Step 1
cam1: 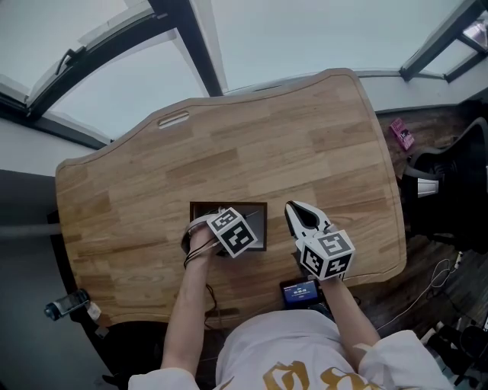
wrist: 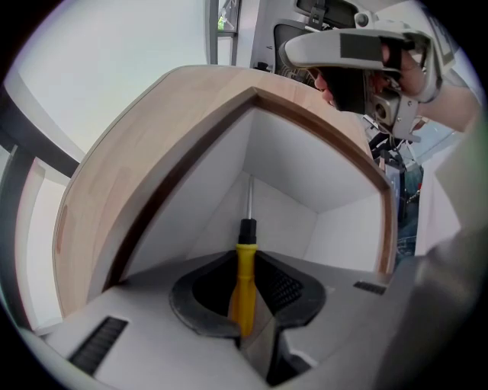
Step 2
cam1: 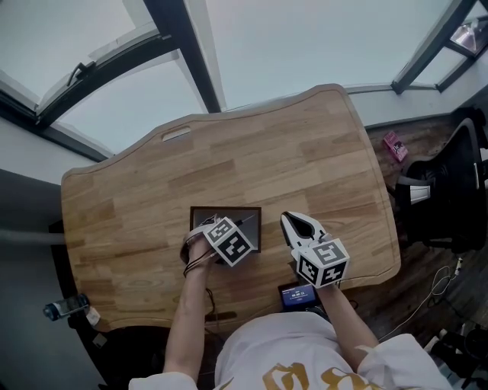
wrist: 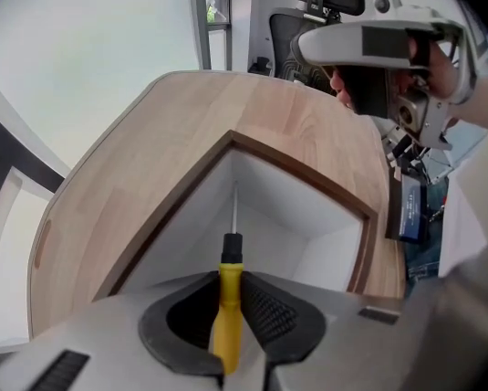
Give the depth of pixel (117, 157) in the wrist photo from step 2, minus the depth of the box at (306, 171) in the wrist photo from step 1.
4 in
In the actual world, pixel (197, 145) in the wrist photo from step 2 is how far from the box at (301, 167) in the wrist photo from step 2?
7 in
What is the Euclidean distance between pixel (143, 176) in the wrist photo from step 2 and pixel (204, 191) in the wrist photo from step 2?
6 in
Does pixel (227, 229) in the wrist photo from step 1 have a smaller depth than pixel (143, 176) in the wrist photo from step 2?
Yes
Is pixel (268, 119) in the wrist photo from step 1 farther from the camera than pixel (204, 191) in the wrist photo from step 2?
No
